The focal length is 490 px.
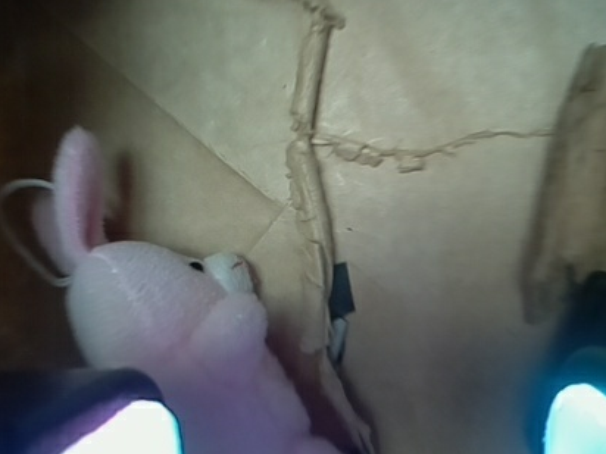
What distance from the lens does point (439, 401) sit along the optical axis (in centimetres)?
12.8

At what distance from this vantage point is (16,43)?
149 millimetres

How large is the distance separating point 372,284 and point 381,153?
0.115 ft

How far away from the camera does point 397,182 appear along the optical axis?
0.127 metres

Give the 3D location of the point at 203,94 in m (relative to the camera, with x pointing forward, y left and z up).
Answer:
(0.137, 0.028, 0.037)

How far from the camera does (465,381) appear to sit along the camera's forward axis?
126 millimetres

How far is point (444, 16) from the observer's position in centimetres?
12.0

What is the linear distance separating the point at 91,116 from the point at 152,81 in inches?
0.87

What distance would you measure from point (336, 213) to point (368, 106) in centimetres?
3.0

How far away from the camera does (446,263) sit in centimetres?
12.5

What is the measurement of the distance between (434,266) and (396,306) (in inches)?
0.58

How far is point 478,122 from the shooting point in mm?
120

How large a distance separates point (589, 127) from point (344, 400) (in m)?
0.093

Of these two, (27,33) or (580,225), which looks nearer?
(580,225)

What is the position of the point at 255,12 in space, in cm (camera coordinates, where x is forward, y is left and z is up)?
(13.1, 1.3, 5.8)

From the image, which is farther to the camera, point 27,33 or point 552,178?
point 27,33

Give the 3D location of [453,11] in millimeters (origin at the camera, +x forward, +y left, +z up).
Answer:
(120, -38, 55)

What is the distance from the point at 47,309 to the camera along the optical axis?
0.153 m

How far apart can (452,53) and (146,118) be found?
8.6 cm

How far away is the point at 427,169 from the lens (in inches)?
4.90
